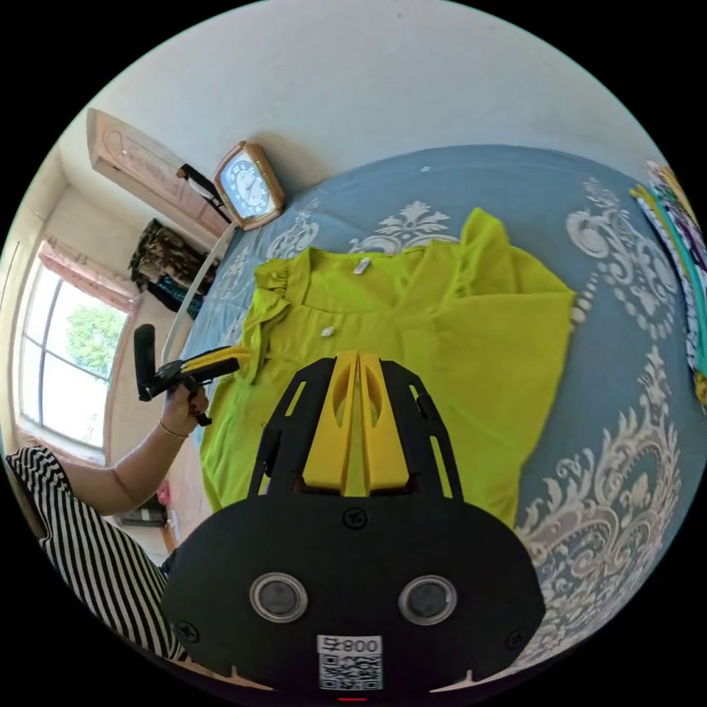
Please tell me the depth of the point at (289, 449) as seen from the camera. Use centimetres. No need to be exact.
~7 cm.
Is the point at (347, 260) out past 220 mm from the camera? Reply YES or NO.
YES.
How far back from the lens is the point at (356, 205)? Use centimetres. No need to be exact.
~38 cm.
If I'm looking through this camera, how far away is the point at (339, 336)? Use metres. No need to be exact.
~0.28 m.
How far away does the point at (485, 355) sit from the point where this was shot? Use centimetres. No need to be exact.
~16 cm.
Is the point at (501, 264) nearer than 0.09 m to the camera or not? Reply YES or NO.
NO.
